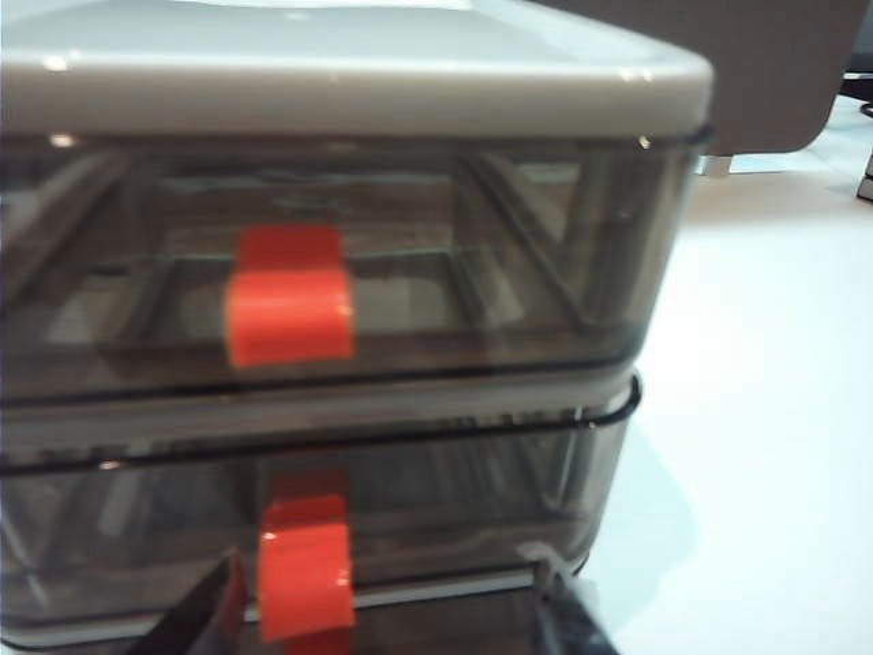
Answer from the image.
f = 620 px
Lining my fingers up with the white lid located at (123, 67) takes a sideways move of 3.5 centimetres to the left.
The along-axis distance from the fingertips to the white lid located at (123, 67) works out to 2.6 centimetres.
